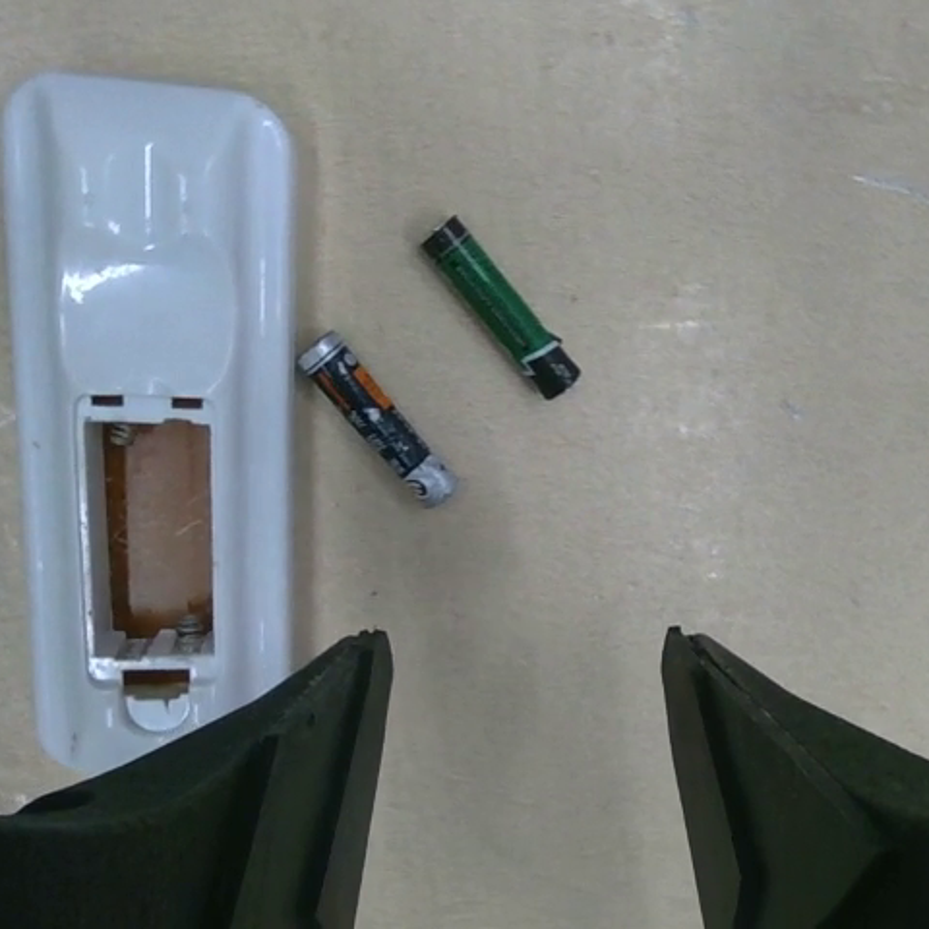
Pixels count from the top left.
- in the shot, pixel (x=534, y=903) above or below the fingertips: below
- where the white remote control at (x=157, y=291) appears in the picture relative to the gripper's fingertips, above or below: above
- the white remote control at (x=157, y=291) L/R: left
